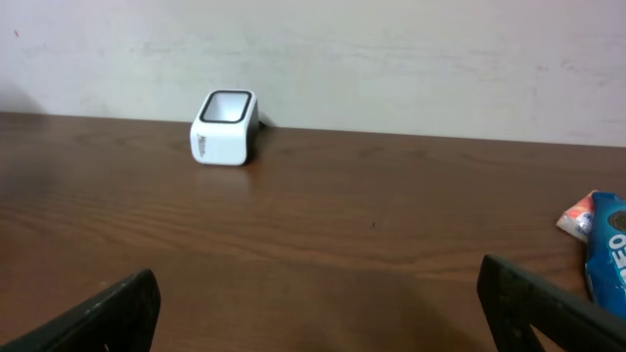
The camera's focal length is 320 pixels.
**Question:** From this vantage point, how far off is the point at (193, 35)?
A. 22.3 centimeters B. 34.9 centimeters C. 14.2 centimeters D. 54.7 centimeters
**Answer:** D

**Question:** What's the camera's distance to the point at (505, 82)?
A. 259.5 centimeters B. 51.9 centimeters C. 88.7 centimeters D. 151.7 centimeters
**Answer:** B

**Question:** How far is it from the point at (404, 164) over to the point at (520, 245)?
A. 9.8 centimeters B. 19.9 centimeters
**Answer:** B

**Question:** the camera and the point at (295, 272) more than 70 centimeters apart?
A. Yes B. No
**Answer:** B

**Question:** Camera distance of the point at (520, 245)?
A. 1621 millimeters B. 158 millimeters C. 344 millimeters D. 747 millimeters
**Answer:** C

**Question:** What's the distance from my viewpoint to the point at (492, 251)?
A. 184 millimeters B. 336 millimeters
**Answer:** B

